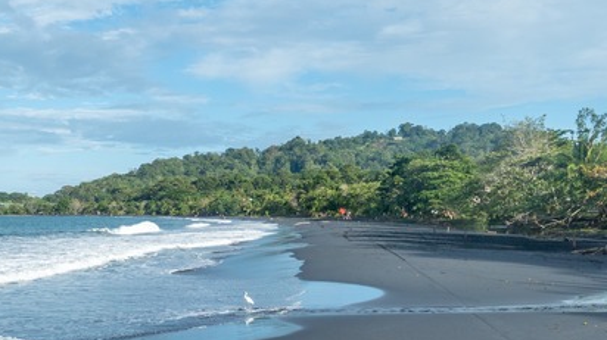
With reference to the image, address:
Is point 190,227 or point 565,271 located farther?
point 190,227

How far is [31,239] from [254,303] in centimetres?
3572

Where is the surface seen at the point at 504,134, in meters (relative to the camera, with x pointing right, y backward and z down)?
(15.71, -59.27, -2.67)

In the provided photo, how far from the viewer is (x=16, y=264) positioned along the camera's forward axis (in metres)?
23.0

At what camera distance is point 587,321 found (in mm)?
11183

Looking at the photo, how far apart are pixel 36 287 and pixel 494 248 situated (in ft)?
65.9

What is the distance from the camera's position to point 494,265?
21.7 meters

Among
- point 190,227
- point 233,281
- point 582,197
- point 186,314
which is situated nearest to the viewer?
point 186,314

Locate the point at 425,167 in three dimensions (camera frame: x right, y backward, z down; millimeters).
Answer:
(11308, -69670, -156)

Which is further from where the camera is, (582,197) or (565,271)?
(582,197)

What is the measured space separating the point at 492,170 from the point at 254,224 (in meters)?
32.7

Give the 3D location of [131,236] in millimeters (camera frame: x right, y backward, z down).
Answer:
(-12573, -50827, 4843)

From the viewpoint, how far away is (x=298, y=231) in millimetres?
53756

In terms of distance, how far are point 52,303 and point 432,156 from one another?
68.6 m

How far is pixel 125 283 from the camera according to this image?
57.9ft

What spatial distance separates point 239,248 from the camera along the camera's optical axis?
34.6 m

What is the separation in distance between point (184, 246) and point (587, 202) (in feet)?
74.0

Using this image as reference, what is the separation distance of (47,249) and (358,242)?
49.6 ft

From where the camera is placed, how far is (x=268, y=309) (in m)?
13.2

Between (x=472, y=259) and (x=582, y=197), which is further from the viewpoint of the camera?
(x=582, y=197)

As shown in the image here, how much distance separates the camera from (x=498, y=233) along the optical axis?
46029mm

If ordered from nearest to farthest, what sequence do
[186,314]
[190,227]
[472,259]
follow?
1. [186,314]
2. [472,259]
3. [190,227]

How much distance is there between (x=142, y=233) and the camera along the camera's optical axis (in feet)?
190
